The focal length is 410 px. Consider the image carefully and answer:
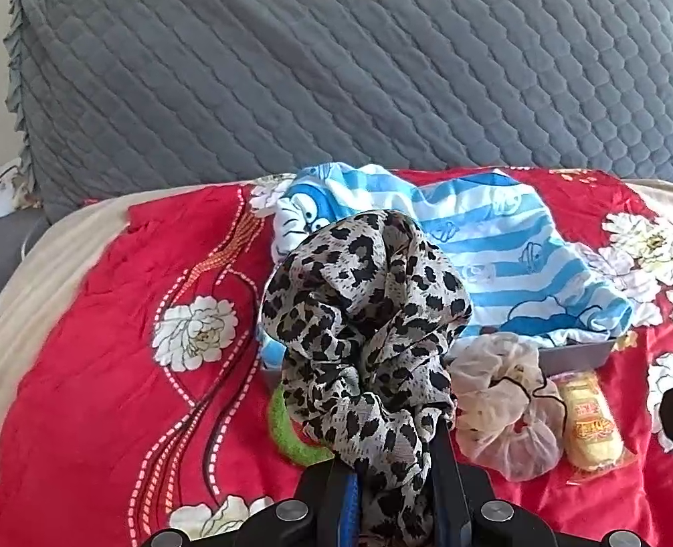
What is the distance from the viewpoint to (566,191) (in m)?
0.55

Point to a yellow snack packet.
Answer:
(590, 431)

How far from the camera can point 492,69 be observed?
623 millimetres

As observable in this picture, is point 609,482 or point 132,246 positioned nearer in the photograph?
point 609,482

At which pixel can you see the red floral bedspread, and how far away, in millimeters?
(91,374), 339 millimeters

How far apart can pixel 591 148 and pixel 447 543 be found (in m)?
0.84

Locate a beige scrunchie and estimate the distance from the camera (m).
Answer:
[506, 408], 0.244 m

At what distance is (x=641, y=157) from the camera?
686 mm

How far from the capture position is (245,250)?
478 mm

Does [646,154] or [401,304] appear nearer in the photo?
[401,304]

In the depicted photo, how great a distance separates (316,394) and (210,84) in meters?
0.65

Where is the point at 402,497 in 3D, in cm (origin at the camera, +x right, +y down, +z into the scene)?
(1.4, 5.1, 8.5)

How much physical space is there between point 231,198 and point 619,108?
74.5cm

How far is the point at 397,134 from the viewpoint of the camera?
676mm

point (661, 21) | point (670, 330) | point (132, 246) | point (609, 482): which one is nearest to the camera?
point (609, 482)

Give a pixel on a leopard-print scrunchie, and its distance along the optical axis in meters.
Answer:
(362,327), 0.114 meters

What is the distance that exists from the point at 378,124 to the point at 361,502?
2.161ft

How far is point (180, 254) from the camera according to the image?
0.48 meters

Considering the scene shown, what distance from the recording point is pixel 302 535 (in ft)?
0.23

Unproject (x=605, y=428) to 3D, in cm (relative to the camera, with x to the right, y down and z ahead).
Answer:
(19.5, 11.1, 23.9)

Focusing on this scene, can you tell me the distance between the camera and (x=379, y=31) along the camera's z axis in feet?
1.94
